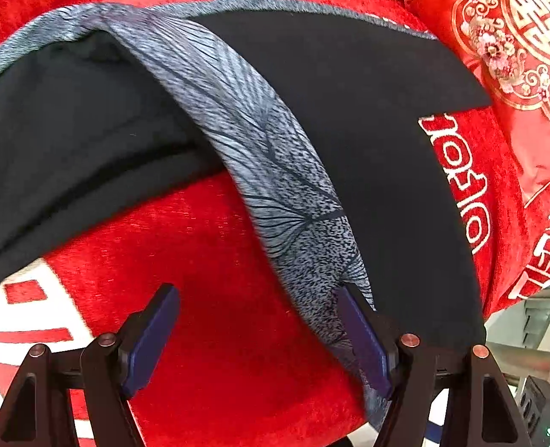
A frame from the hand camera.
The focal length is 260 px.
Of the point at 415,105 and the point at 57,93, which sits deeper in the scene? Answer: the point at 415,105
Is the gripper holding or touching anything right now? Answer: The gripper's right-hand jaw seems to be pressed against the dark, patterned fabric, but it isn't clear whether it is gripping it.
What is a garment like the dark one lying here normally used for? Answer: It is normally worn on the body as clothing.
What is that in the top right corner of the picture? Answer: It looks like a shiny red cushion or piece of fabric decorated with gold and pink flowers and a gold emblem.
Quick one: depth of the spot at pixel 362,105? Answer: 0.181 m
